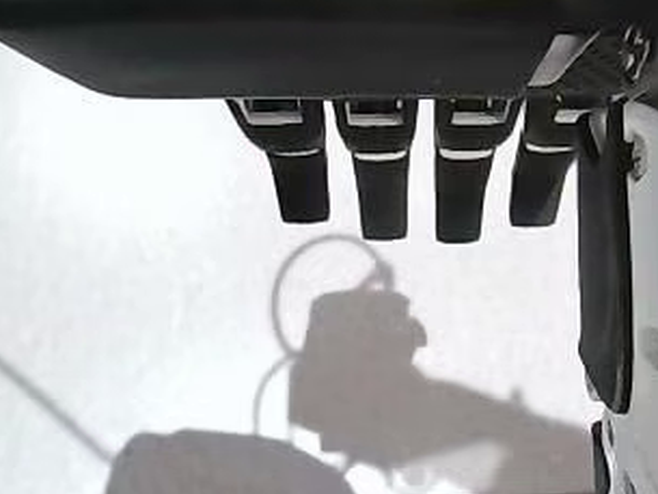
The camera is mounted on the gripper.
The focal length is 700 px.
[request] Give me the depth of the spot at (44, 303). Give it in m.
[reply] Roughly 0.575m.
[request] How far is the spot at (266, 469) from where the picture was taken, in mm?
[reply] Roughly 545mm.
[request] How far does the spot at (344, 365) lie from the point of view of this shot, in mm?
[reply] Roughly 569mm.
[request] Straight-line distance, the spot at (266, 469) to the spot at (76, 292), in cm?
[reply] Roughly 20.2cm.
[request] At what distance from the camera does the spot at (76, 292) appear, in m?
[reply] Roughly 0.578m.
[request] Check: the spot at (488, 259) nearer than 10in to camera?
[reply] Nope.
